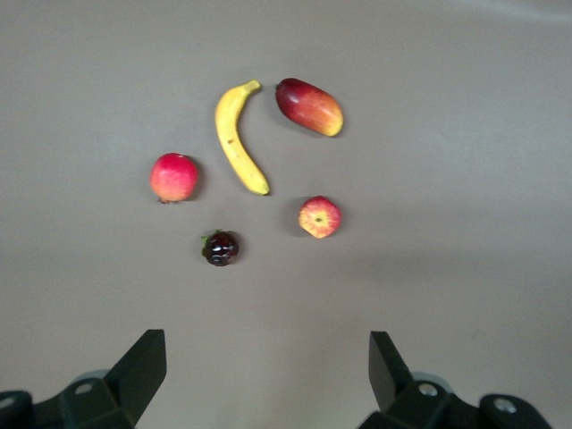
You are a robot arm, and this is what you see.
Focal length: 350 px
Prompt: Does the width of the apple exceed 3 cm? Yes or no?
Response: Yes.

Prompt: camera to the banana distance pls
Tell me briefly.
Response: I'd say 57 cm.

